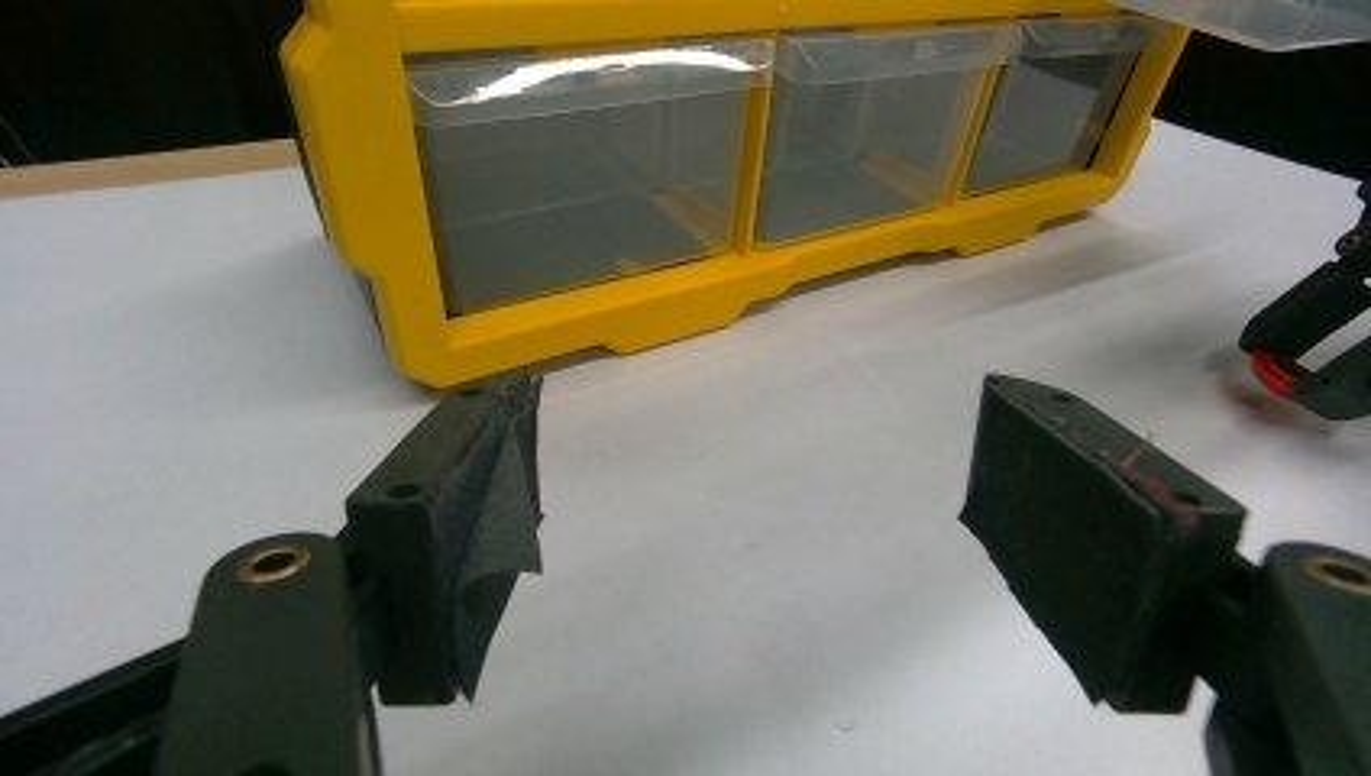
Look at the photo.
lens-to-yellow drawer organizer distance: 21.8 cm
